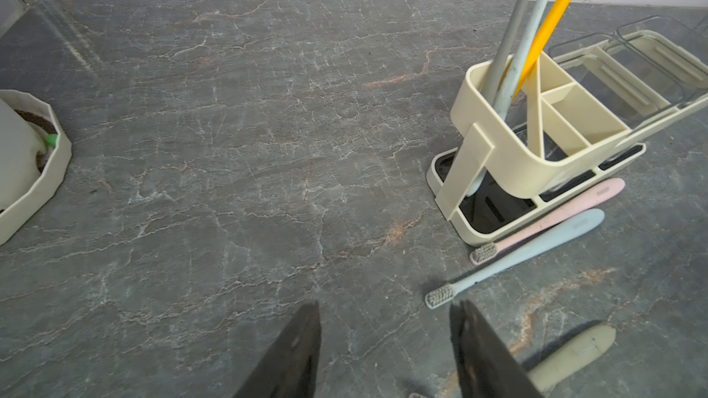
gripper tip distance to the light blue toothbrush at (526, 251) ... 190 millimeters
fingertip distance (the pale pink toothbrush at (563, 210)) ... 234 millimeters
